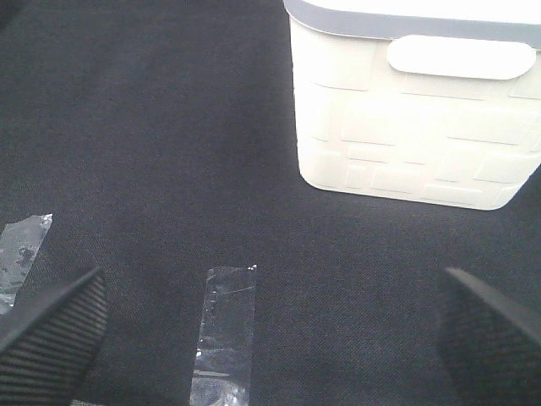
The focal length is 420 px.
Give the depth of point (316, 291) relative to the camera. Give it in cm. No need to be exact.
37 centimeters
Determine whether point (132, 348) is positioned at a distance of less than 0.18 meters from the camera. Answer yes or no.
no
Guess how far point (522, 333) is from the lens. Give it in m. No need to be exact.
0.08 meters
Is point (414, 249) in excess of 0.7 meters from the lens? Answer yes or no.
no
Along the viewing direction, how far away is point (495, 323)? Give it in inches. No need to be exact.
4 inches
